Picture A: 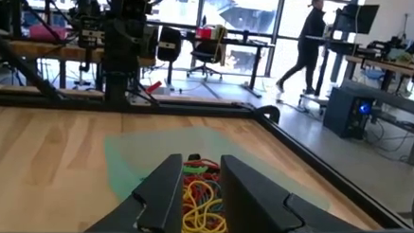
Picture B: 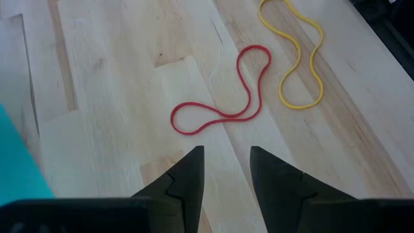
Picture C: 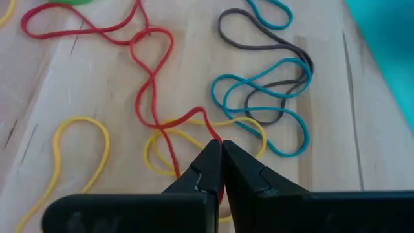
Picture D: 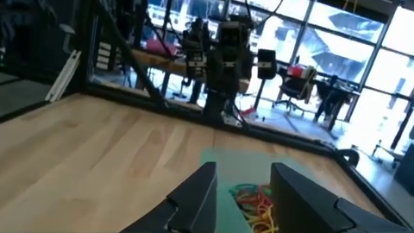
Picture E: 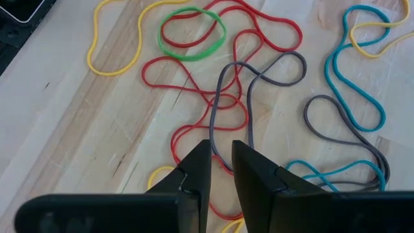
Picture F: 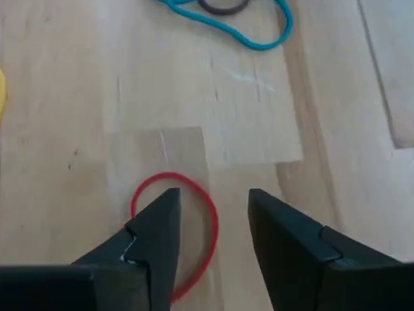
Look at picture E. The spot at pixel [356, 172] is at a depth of 0.16 m.
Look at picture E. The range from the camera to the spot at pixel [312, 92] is 0.18 m.
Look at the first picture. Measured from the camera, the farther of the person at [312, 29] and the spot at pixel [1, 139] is the person at [312, 29].
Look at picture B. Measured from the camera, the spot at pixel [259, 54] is 0.22 m away.
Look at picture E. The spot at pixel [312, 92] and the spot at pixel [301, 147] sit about 0.05 m from each other.
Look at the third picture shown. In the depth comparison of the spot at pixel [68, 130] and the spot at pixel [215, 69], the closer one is the spot at pixel [68, 130].
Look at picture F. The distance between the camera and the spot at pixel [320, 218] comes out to 0.13 m.
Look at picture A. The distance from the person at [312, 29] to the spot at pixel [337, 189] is 4.37 m.
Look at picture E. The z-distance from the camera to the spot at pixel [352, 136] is 0.17 m.
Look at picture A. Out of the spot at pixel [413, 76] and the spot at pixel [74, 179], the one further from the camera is the spot at pixel [413, 76].
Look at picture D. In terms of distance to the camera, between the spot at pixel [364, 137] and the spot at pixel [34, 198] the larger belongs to the spot at pixel [364, 137].
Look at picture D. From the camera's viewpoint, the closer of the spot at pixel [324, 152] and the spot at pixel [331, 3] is the spot at pixel [324, 152].
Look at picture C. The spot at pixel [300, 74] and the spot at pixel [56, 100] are 0.17 m apart.
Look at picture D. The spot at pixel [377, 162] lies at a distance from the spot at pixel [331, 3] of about 2.45 m.
